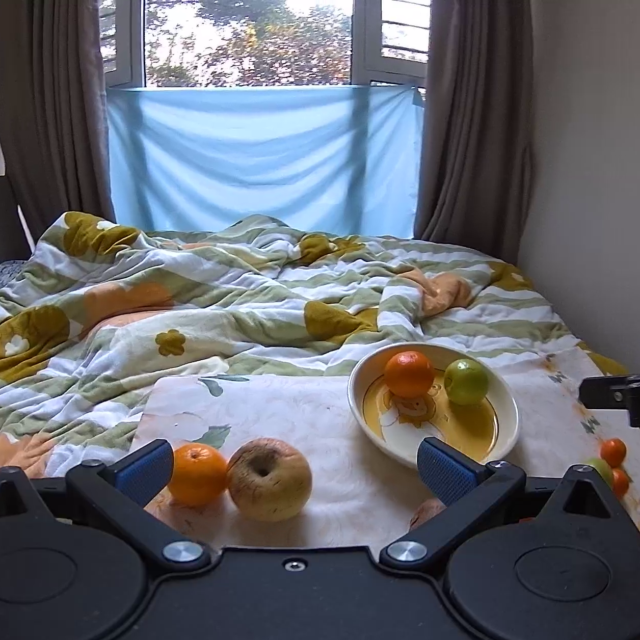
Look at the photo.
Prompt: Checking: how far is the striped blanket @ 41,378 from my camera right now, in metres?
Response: 0.709

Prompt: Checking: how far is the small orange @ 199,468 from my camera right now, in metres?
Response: 0.295

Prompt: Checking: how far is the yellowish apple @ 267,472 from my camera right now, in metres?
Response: 0.284

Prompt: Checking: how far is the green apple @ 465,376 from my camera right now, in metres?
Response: 0.379

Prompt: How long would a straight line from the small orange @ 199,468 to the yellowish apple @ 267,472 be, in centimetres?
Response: 5.8

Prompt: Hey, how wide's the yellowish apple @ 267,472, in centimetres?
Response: 6.6

